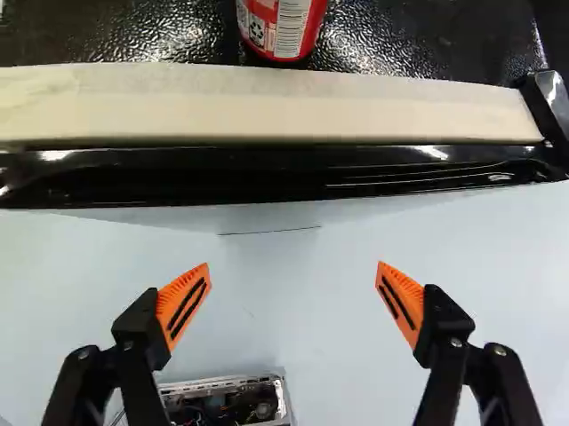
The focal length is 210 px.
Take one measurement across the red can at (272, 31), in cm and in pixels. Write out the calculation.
Physical size ≈ 5.2 cm
Opposite edges: (240, 31), (319, 31)
Apparent size = 319 − 240 = 79 px
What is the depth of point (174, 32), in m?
0.139
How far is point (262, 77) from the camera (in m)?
0.145
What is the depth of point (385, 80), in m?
0.162
